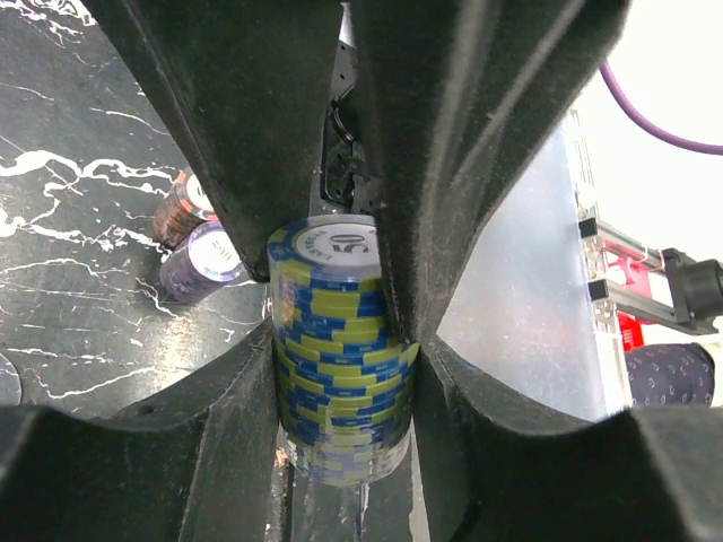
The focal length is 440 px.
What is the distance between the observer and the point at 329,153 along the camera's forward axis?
1.437 feet

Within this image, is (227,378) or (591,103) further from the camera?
(591,103)

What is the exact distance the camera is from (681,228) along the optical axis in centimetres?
88.3

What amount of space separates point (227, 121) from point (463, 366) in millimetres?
76

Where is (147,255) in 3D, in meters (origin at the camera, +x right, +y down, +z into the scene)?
(-0.147, -0.014, 0.315)

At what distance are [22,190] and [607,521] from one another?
34.6cm

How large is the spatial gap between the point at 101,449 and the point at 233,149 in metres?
0.08

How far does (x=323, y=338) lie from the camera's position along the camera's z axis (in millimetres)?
99

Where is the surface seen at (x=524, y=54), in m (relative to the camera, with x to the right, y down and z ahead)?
(0.023, -0.030, 0.059)

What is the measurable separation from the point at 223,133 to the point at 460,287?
44.7cm

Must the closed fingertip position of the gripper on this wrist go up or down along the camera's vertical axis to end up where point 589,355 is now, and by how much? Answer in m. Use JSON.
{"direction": "down", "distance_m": 0.102}

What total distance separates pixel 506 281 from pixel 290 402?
0.54 metres

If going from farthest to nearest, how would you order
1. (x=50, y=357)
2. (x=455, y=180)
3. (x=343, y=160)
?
1. (x=343, y=160)
2. (x=50, y=357)
3. (x=455, y=180)

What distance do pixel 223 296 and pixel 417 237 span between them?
290 mm

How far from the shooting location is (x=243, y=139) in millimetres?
99

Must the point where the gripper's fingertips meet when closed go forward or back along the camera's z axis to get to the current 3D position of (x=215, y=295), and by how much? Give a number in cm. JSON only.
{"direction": "forward", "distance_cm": 18.7}

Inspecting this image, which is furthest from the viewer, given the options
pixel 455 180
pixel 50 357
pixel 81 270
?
pixel 81 270

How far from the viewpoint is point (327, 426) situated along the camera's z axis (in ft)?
0.36

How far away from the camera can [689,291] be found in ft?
2.79

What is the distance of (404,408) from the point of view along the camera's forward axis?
74 mm

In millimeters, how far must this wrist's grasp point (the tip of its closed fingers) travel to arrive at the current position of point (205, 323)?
208

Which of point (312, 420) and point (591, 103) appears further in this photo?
point (591, 103)

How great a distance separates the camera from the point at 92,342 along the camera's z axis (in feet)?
0.92

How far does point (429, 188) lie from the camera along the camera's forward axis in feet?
0.22

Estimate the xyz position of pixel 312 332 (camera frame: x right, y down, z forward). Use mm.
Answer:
(-9, 13, 100)

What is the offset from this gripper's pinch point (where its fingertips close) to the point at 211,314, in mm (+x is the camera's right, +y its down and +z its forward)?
(-104, 12, 182)

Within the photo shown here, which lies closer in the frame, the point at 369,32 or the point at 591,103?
the point at 369,32
